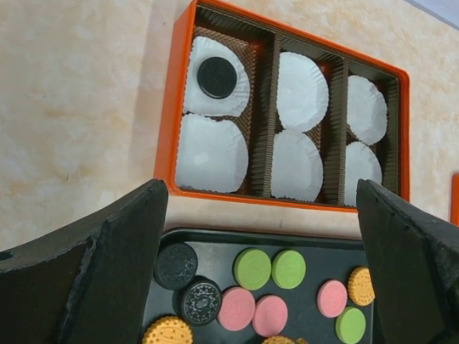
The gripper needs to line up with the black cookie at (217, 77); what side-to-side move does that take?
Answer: Roughly 4.9 cm left.
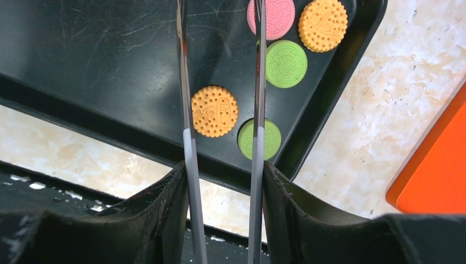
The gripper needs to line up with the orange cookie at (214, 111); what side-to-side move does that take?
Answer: Roughly 1.3 cm left.
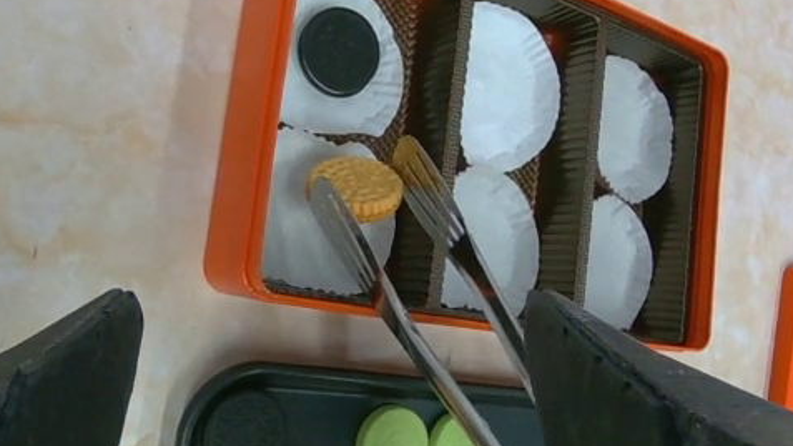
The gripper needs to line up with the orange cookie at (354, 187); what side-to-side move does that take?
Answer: Roughly 1.3 cm right.
